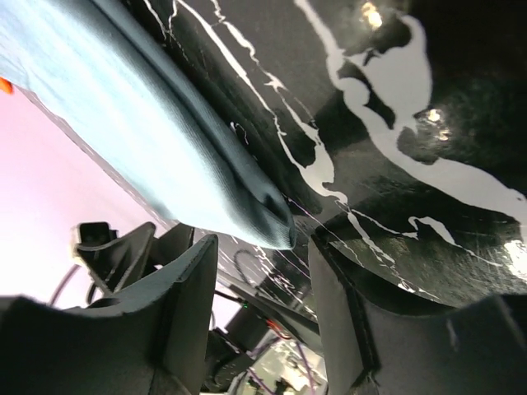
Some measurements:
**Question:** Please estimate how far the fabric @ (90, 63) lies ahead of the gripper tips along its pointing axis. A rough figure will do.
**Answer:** Around 5 cm.

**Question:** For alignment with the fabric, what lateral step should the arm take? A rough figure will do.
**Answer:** 7 cm left.

